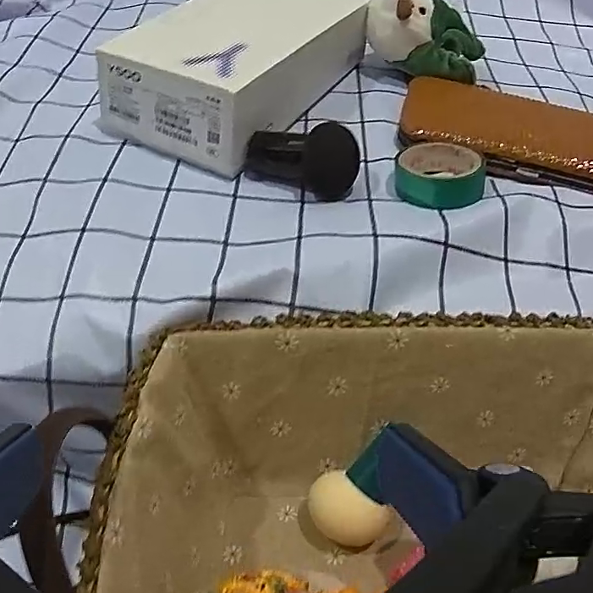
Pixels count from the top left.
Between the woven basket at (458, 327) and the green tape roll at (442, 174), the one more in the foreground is the woven basket.
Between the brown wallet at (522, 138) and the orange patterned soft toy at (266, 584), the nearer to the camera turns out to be the orange patterned soft toy.
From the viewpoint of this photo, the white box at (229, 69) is 31.4 cm away.
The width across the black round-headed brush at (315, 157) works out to 3.5 cm.
